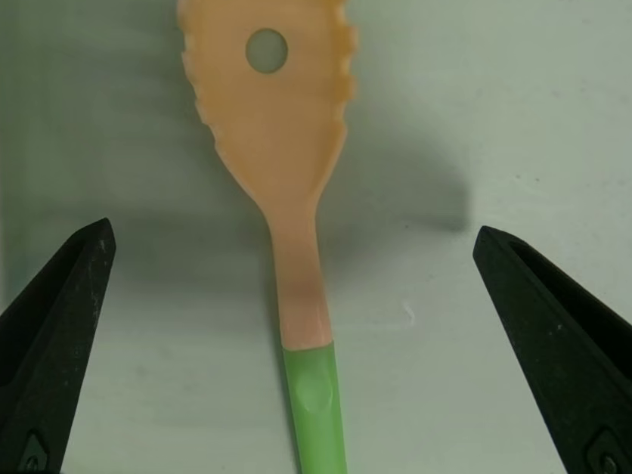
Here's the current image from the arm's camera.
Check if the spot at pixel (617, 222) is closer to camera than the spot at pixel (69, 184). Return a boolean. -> False
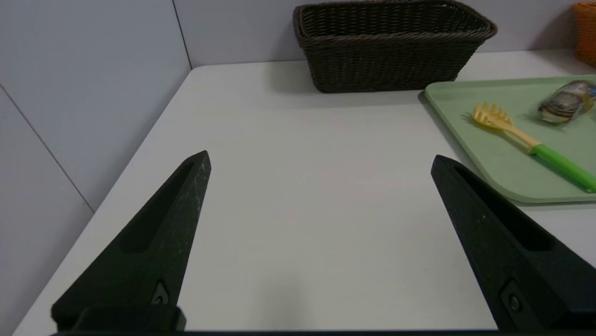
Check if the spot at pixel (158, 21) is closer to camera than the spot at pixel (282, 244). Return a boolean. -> False
